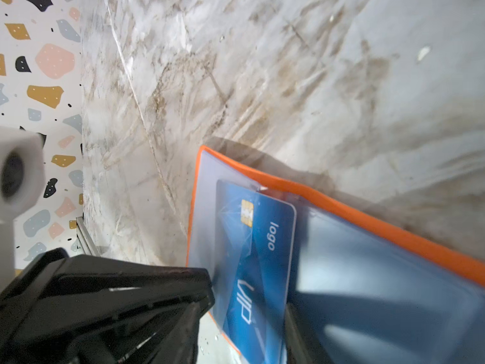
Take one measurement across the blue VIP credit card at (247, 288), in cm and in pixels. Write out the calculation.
Real size ≈ 8.2 cm
Opposite edges: (241, 353), (257, 192)
Size in pixels = √((257 - 241)² + (353 - 192)²) = 162 px
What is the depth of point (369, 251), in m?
0.075
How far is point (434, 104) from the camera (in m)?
0.066
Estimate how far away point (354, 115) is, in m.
0.082
